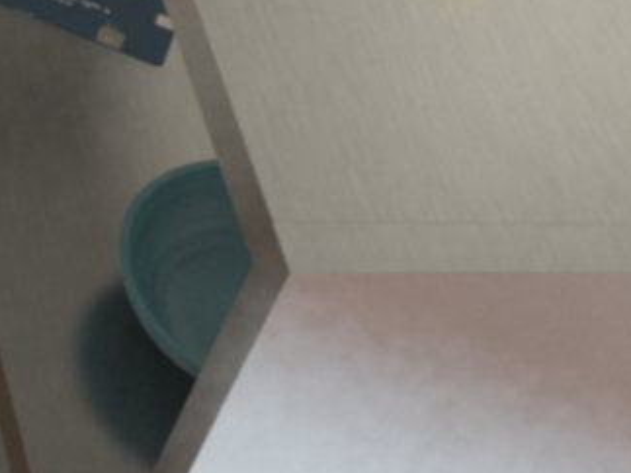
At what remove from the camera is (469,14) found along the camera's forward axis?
682 mm

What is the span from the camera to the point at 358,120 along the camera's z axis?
0.64 m

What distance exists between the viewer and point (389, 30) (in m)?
0.67

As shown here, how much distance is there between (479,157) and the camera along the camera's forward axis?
64.3cm

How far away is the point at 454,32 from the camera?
2.211ft

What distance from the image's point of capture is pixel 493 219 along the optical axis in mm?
628

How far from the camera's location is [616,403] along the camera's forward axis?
0.68 m

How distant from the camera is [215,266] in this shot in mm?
844
